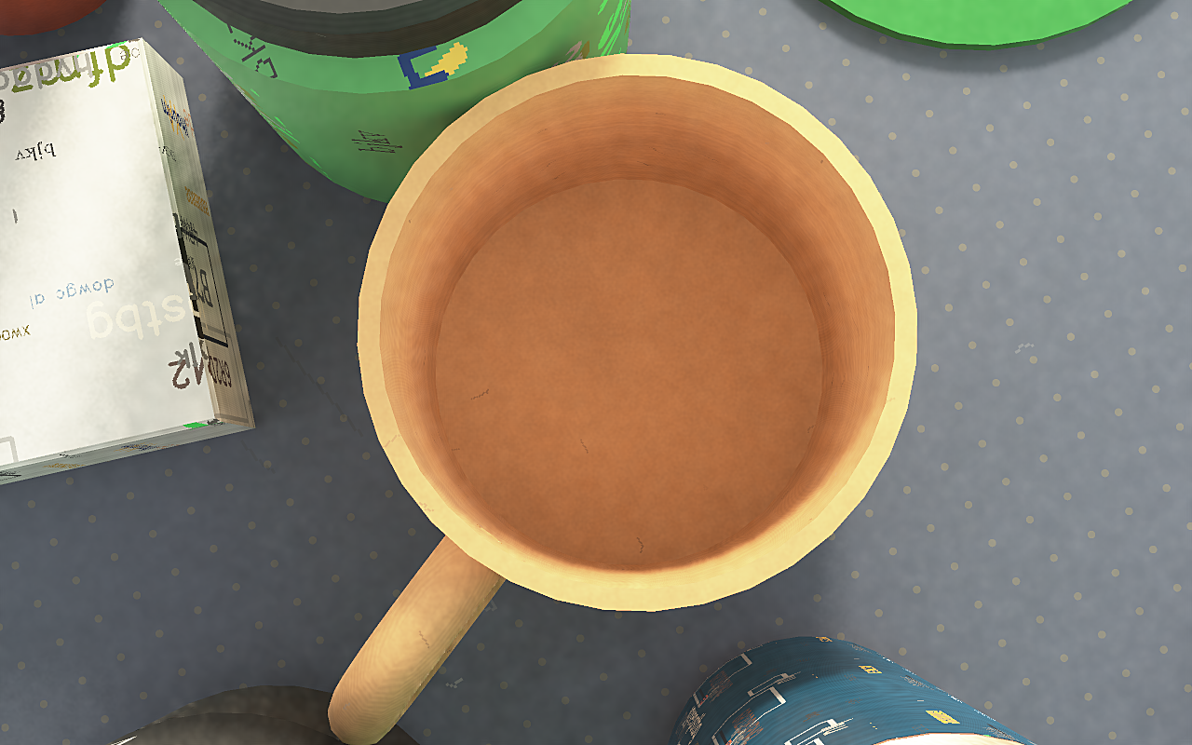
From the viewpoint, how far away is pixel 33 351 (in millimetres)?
287

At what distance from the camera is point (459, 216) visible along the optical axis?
10.80 inches

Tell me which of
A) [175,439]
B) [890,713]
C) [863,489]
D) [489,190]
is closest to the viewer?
[890,713]

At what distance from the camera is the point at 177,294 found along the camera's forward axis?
288 mm

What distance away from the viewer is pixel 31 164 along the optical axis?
0.950 ft

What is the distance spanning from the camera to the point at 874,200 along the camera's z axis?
0.23m

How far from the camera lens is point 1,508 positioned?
0.32 metres

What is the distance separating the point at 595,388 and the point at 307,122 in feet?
0.28

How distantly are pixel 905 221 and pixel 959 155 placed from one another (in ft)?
0.05

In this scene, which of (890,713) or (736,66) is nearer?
(890,713)

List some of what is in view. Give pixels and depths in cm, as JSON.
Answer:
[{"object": "mug", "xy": [623, 351], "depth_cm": 31.3}]

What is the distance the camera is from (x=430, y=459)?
0.26 meters

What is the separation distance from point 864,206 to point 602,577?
0.220ft

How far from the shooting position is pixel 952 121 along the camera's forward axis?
1.048ft

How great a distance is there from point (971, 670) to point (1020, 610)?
14 millimetres

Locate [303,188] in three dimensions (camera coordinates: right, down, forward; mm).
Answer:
(-54, -34, 319)

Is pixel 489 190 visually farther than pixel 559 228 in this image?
No

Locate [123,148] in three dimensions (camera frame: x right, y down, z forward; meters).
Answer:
(-0.079, -0.038, 0.290)
